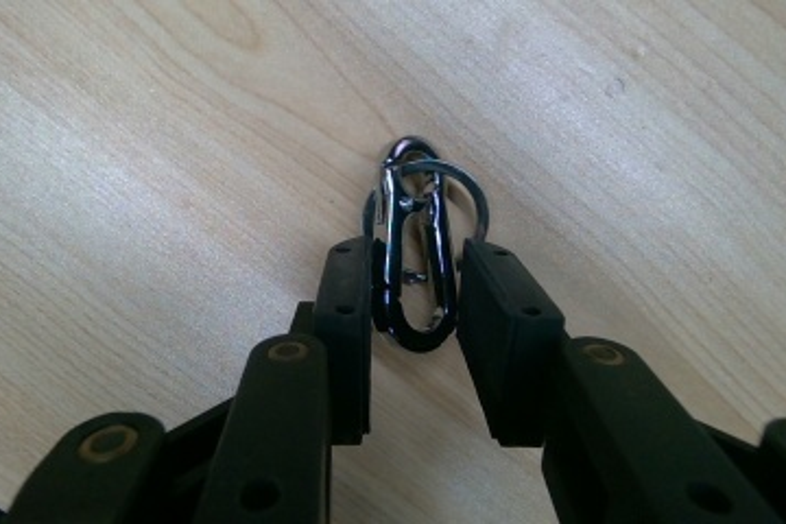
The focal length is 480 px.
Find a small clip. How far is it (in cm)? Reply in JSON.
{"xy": [411, 158], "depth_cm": 11.1}
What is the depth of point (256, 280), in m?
0.118
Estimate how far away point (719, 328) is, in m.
0.123
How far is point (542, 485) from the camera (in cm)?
12.6
